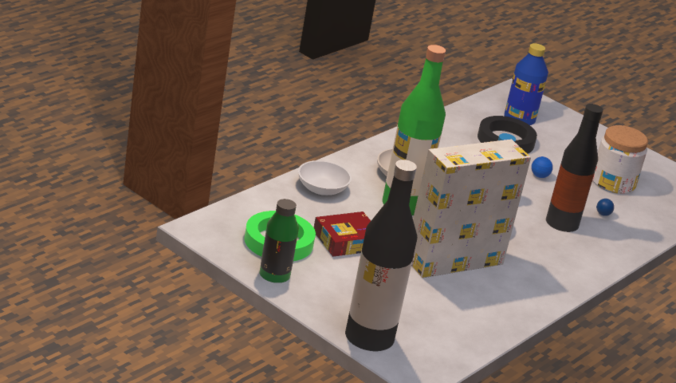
Camera-to-spot at column 430, row 272 range in feet? Reply in plain English.
Answer:
The spot at column 430, row 272 sits about 8.0 feet away.
From where this photo was taken, how far away is the bottle at column 528, row 86 in feet? Reply in plain English.
Answer:
Around 9.5 feet.
Measure the ball at column 542, row 167 to the bottle at column 528, row 86, straight line. Answer in feet. Reply in plain English.
Answer:
The distance is about 0.7 feet.
